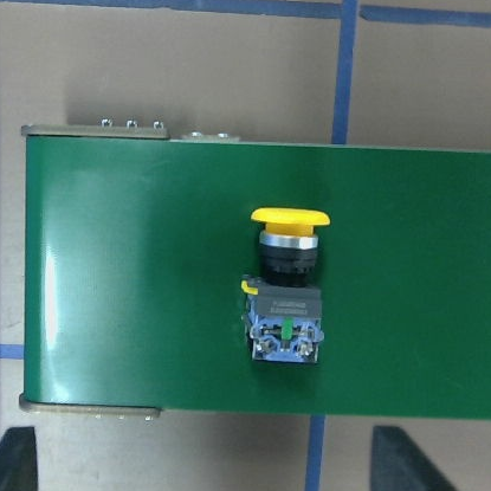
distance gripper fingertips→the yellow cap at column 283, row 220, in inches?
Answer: 6.3
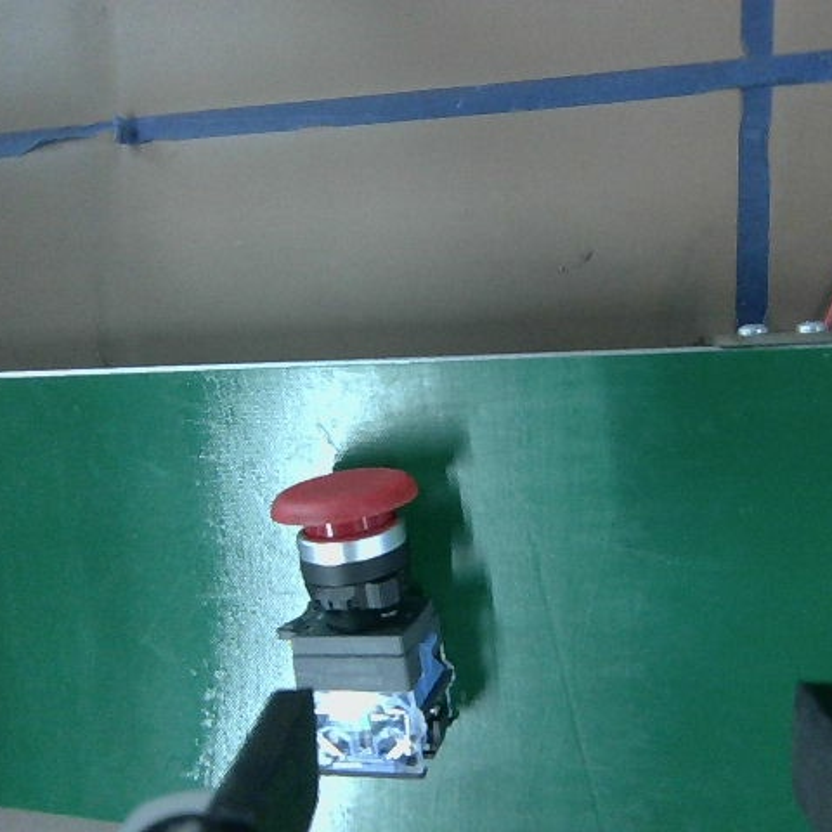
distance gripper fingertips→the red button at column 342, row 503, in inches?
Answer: 3.1
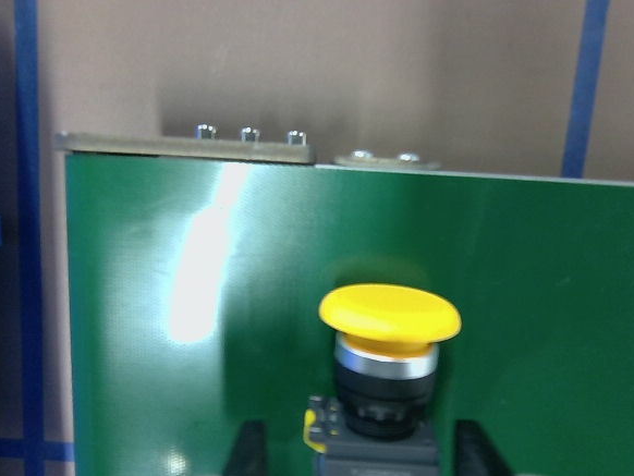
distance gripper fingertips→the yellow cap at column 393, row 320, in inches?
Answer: 1.7
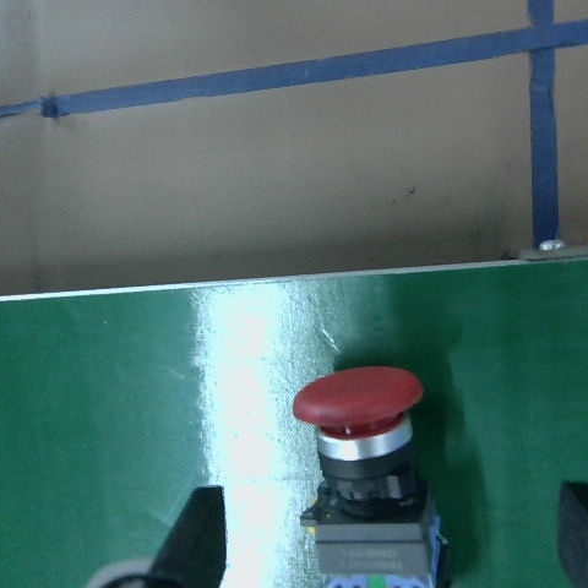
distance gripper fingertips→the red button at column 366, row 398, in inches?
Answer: 1.1
